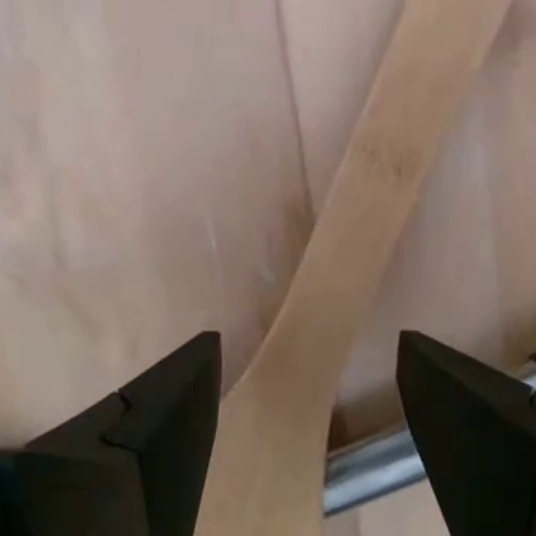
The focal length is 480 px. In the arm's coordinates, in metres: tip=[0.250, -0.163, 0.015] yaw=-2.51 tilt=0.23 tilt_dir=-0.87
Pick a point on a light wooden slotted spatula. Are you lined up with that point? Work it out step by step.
Light wooden slotted spatula: pixel (361, 194)
Spot straight below the gripper: (307, 337)
Gap right in the image ≈ 0.012 m
Gap up in the image ≈ 0.037 m
Image right, in the arm's axes = (cos(yaw), sin(yaw)) = (cos(-2.51), sin(-2.51)) = (-0.807, -0.590)
Image up, in the arm's axes = (-sin(yaw), cos(yaw)) = (0.590, -0.807)
Move = gap right · image right + gap up · image up = 0.012 · (-0.807, -0.590) + 0.037 · (0.590, -0.807) = (0.012, -0.037) m
Target = tip + move = (0.250, -0.163) + (0.012, -0.037) = (0.262, -0.200) m
Length of the move = √(0.012² + (-0.037)²) = 0.039 m
Lined up (within 0.02 m)? 0.039 ≥ 0.02, so no
